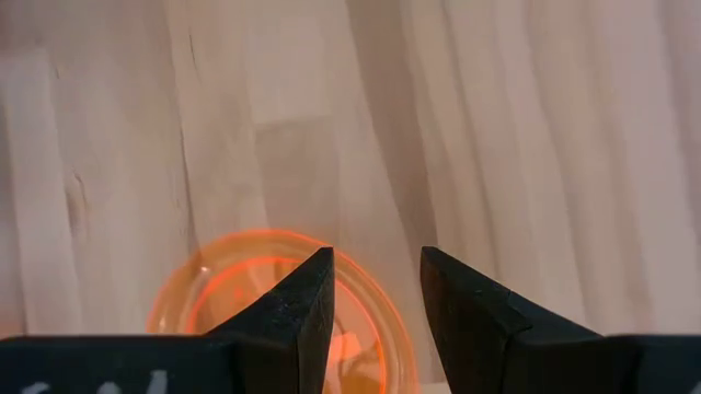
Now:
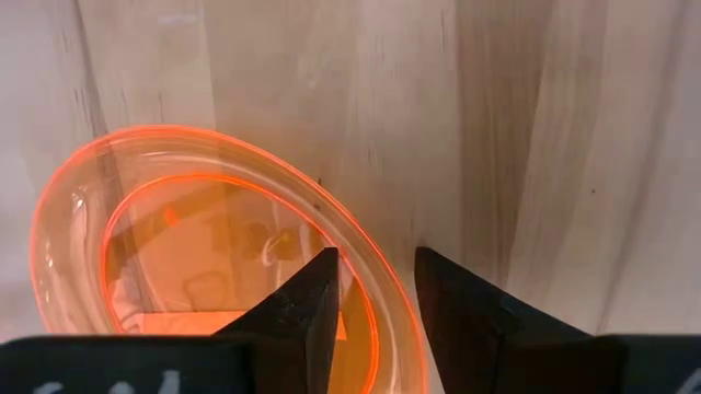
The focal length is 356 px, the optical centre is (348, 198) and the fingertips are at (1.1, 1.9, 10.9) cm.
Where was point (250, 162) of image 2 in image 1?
[289, 244]
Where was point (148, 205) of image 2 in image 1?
[226, 288]
